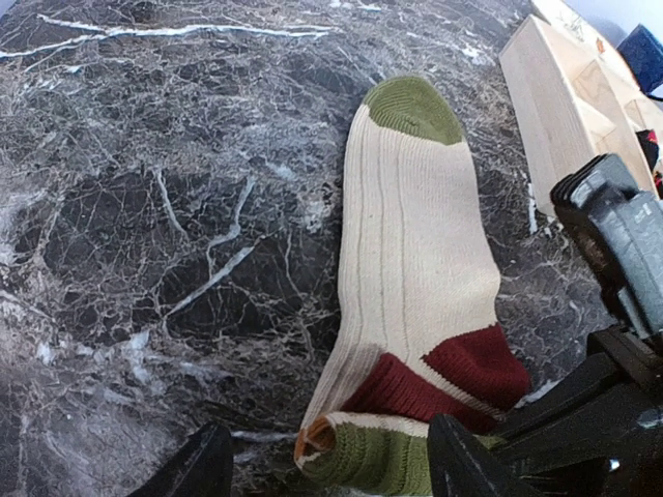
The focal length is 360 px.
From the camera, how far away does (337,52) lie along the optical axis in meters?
0.20

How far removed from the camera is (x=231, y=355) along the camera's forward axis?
129 mm

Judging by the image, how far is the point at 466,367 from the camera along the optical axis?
134 mm

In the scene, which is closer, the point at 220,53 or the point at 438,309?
the point at 438,309

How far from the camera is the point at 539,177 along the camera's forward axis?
19.4 centimetres

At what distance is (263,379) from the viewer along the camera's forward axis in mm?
128

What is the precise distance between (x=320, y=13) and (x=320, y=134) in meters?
0.12

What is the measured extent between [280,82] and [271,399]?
0.527 ft

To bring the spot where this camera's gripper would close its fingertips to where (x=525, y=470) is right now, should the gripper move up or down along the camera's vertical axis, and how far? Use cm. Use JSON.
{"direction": "down", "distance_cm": 2.2}

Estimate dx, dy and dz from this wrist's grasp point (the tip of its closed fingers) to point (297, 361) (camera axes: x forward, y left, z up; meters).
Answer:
(0.041, 0.012, 0.010)

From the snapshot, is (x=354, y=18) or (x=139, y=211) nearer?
(x=139, y=211)

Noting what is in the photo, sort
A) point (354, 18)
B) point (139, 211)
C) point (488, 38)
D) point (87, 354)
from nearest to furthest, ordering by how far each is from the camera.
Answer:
point (87, 354), point (139, 211), point (354, 18), point (488, 38)

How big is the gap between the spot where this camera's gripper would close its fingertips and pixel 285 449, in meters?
0.04

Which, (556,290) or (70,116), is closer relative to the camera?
(70,116)

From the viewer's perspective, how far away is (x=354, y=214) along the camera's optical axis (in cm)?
15.5

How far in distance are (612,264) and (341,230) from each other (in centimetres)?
11.0

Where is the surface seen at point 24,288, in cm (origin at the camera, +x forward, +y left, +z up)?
(11.5, 12.9, -1.7)

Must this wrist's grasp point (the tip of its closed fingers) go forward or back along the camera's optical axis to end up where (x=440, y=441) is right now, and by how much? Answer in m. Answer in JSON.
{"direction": "back", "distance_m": 0.017}

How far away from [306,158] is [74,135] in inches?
4.82

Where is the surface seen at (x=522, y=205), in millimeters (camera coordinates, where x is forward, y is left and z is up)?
(192, -122, 27)

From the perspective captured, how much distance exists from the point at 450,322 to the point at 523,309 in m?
0.05

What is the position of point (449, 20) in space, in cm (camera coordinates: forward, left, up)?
(25.8, -11.3, 20.5)

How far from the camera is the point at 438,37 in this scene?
0.24m

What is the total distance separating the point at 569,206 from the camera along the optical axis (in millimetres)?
88

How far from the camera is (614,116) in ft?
0.65

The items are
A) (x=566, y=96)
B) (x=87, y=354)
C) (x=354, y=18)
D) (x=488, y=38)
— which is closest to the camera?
(x=87, y=354)

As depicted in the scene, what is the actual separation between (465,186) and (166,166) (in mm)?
152
